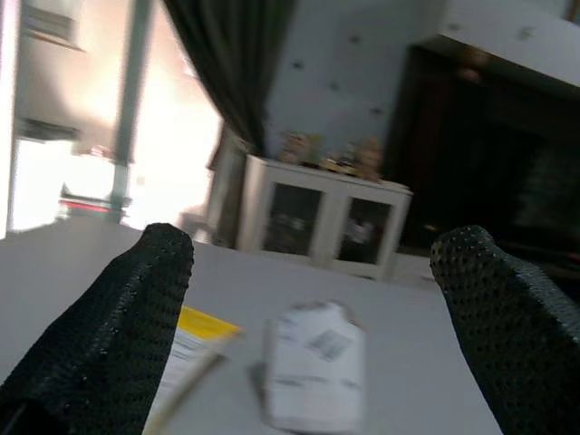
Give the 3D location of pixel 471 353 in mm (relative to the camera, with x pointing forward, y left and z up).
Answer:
(85, -43, -33)

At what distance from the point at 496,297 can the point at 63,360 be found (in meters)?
0.080

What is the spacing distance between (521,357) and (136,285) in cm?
7.3

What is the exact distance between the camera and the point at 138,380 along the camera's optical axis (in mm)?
69

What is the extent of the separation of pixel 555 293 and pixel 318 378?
291 mm

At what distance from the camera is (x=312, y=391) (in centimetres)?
32.1

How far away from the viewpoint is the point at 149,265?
7.4cm

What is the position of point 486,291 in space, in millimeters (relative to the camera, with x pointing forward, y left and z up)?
(80, -43, -17)

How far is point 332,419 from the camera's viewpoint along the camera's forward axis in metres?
0.316

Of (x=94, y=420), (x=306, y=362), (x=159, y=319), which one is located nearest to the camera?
(x=94, y=420)

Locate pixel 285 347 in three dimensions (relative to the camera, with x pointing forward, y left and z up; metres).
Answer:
(0.335, 0.003, -0.123)

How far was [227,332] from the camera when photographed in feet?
1.187

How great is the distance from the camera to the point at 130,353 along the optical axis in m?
0.064

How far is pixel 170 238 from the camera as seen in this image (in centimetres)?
8.7

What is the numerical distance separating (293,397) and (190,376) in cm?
8.9

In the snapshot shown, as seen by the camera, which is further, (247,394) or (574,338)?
(247,394)

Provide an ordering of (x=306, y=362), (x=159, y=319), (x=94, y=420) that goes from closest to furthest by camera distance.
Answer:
(x=94, y=420) → (x=159, y=319) → (x=306, y=362)

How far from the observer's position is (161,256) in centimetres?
7.8

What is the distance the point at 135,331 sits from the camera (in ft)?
0.218

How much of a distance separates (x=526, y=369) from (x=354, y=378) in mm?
299

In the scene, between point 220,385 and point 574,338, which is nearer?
point 574,338

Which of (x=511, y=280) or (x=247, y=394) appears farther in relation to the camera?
(x=247, y=394)
